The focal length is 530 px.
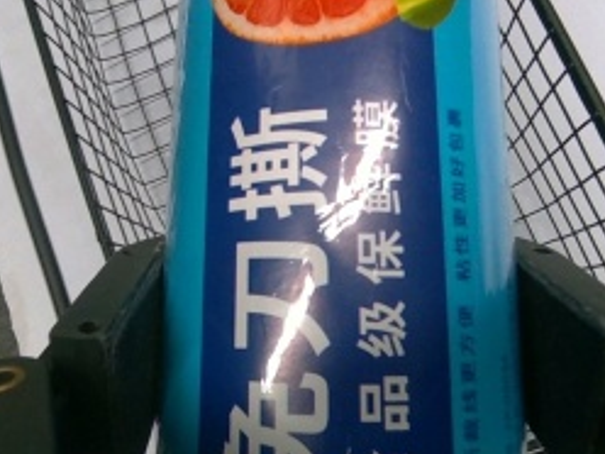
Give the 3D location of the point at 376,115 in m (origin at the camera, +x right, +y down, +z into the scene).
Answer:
(0.009, -0.014, 0.069)

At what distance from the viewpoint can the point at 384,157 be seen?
68 mm

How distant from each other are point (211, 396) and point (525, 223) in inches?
7.53

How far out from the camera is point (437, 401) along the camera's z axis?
6.4 cm

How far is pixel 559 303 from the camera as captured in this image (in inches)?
3.00

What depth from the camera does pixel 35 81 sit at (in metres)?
0.26

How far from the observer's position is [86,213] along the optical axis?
0.25 metres

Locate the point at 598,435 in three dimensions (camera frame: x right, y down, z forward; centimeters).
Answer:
(3.9, 2.7, 7.0)

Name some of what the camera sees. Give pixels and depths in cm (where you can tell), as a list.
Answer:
- box (332, 252): 6.6 cm
- basket mesh (589, 169)

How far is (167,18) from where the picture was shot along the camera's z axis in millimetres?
256

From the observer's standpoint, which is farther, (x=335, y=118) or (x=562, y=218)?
(x=562, y=218)

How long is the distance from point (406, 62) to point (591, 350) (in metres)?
0.04

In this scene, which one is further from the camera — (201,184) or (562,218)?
(562,218)

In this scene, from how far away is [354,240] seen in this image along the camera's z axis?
0.218 feet

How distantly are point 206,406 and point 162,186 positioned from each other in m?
0.19

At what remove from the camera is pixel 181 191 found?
0.246 feet

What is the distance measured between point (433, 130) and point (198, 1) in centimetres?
3.9
